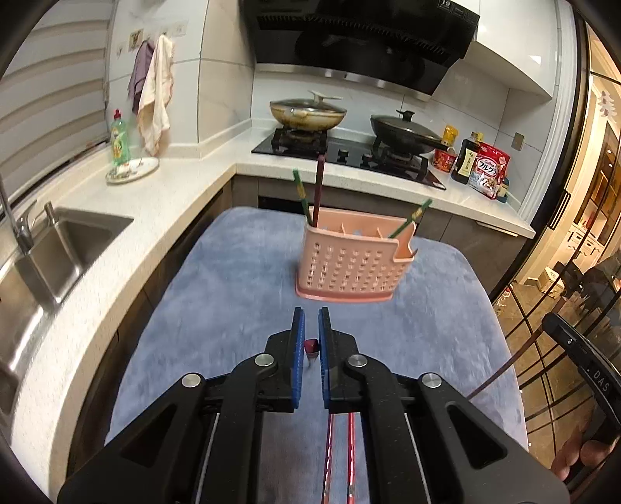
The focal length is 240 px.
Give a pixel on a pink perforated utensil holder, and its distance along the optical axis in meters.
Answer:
[351, 260], 0.356 meters

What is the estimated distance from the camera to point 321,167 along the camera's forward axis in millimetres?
259

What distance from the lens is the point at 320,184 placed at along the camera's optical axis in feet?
0.901

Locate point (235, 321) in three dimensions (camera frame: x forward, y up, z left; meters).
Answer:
(0.350, -0.109, 0.120)

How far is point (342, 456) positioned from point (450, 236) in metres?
0.865

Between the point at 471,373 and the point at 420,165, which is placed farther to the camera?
the point at 420,165

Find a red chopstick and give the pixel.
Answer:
(311, 346)

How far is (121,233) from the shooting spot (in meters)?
0.376

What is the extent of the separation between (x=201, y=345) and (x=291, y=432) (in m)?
0.178

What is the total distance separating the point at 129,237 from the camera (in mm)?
373

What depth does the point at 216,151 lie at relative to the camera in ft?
2.582

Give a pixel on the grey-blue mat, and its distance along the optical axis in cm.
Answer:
[233, 279], 41.5 cm

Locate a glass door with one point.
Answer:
(563, 310)

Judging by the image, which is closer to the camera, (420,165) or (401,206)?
(401,206)

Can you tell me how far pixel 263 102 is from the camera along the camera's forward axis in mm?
1075

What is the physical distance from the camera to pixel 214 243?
480mm

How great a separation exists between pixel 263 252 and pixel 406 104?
1113 millimetres

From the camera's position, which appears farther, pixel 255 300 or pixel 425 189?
pixel 425 189

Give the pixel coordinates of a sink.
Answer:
(51, 256)

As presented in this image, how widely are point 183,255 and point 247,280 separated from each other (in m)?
0.196

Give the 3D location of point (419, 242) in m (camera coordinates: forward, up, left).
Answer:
(0.604, 0.026, -0.295)

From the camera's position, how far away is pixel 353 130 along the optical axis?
114.2cm
